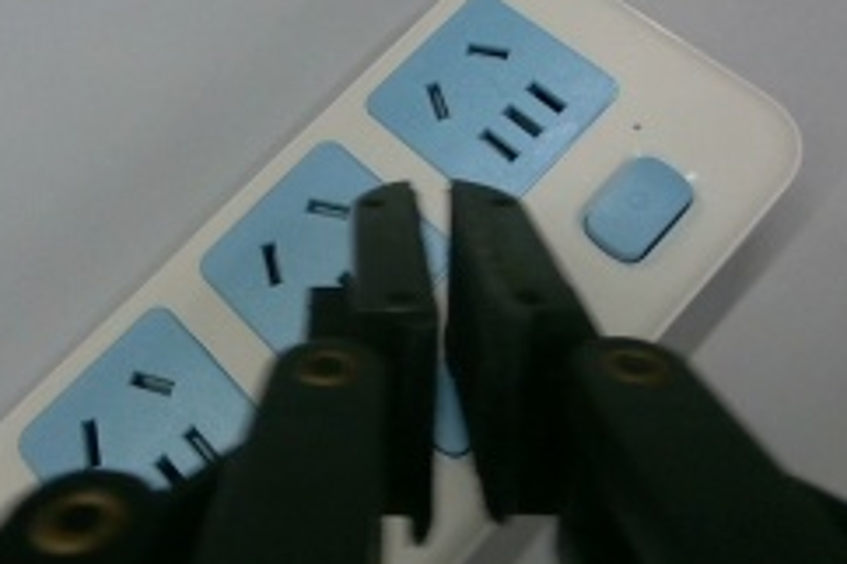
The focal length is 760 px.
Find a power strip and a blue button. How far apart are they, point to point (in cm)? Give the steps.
Power strip: at (537, 96), depth ≈ 14.0 cm
Blue button: at (642, 201), depth ≈ 12.9 cm
Gap across the image ≈ 2.5 cm
Depth gap = 14.0 - 12.9 = 1.1 cm
Total distance = sqrt(gap across the image^2 + depth gap^2) = sqrt(2.5^2 + 1.1^2) = 2.7 cm
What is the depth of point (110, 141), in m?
0.19
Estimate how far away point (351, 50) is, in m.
0.19
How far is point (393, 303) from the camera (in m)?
0.08
